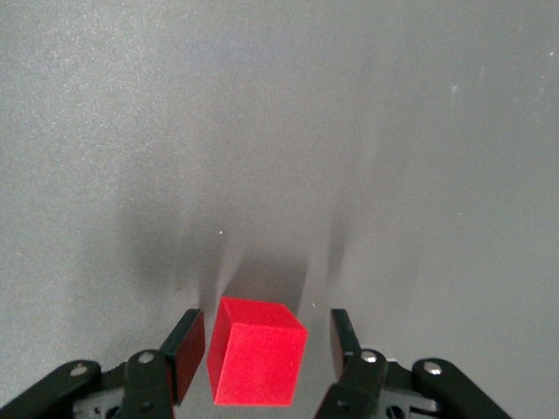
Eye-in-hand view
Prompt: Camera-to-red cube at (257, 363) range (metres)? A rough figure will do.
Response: 0.13 m.

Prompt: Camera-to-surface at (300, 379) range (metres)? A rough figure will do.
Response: 0.19 m.

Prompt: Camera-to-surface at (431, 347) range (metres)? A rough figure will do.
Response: 0.21 m.

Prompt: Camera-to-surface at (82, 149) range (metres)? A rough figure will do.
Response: 0.15 m.

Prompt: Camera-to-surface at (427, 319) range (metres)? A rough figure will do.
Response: 0.21 m.

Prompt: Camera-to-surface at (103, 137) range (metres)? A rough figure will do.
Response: 0.15 m.

